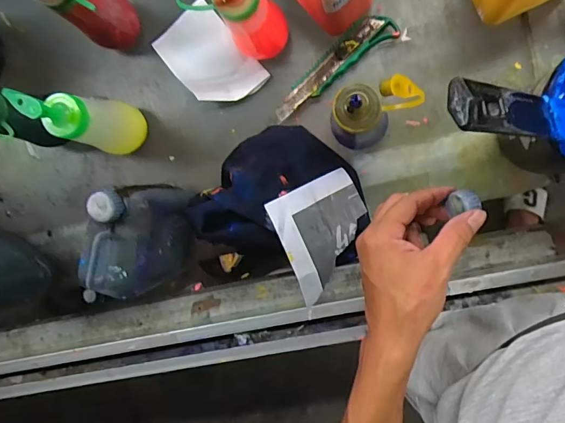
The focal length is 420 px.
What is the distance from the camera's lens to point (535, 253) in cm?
46.7

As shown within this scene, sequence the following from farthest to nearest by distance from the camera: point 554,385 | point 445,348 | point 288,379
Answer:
point 288,379, point 445,348, point 554,385

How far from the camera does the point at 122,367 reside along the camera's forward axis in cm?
56.2

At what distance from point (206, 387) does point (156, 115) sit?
114.6 cm

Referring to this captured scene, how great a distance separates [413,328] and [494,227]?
96.7 centimetres

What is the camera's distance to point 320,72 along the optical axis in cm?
48.3

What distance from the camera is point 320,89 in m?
0.49

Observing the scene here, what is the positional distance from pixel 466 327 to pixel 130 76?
49.2cm

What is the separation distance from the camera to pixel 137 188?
437 millimetres

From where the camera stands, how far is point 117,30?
0.49m

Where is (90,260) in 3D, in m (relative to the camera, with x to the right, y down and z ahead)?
(-0.175, 0.044, 0.395)

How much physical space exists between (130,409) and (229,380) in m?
0.35

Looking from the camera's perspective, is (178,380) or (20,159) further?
(178,380)

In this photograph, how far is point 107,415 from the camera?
143.4 centimetres

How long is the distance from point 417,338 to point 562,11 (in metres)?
0.39

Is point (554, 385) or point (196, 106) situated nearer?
point (554, 385)

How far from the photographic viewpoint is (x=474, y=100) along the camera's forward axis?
0.683ft

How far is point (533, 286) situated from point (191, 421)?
1.29 metres

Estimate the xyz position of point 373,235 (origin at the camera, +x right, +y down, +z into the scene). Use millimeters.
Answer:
(73, 19, 332)

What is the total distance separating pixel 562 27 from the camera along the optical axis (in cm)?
44.1

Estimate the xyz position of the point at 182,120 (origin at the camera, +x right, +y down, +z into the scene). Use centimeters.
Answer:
(-12.4, -11.4, 53.4)

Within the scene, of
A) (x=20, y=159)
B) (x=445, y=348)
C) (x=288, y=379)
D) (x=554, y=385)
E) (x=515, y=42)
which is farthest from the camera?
(x=288, y=379)

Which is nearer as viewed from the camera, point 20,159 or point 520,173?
point 520,173
